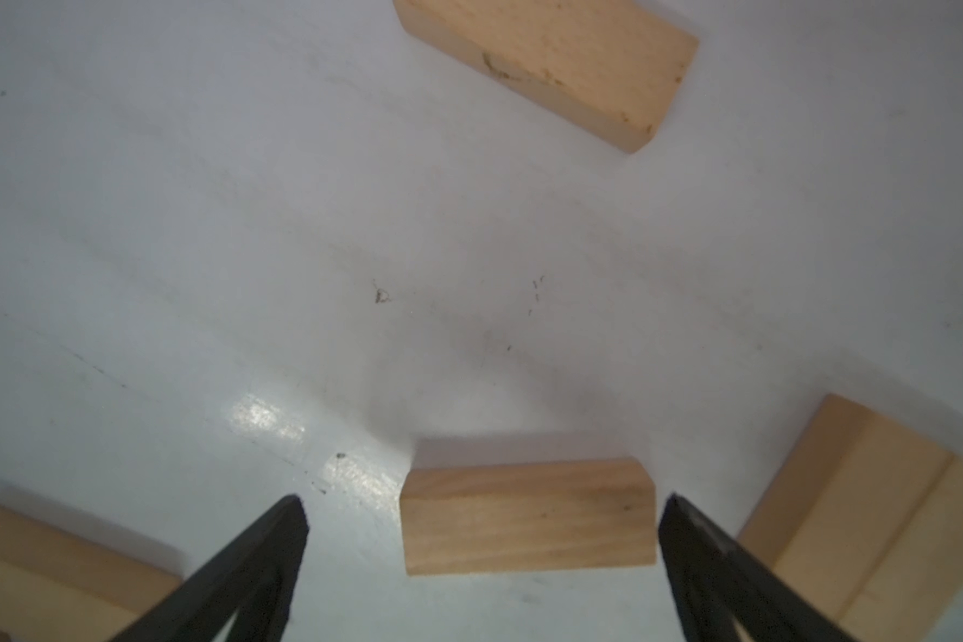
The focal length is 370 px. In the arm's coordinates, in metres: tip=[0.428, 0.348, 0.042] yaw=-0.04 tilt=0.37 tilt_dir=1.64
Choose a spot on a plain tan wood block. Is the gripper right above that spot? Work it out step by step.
Plain tan wood block: at (592, 57)
Going straight down, the gripper lands at: (478, 482)
Offset right in the picture ≈ 0.030 m
Offset up in the picture ≈ 0.109 m
Picture right, in the arm's axes = (cos(yaw), sin(yaw)) = (cos(-0.04), sin(-0.04)) = (0.999, -0.040)
Picture up, in the arm's axes = (-sin(yaw), cos(yaw)) = (0.040, 0.999)
Move = offset right * picture right + offset up * picture up = 0.030 * (0.999, -0.040) + 0.109 * (0.040, 0.999) = (0.034, 0.108) m
Goal = tip + move = (0.428, 0.348) + (0.034, 0.108) = (0.462, 0.456) m
Distance to move = sqrt(0.034^2 + 0.108^2) = 0.113 m
Lined up (within 0.02 m)? 0.113 >= 0.02, so no
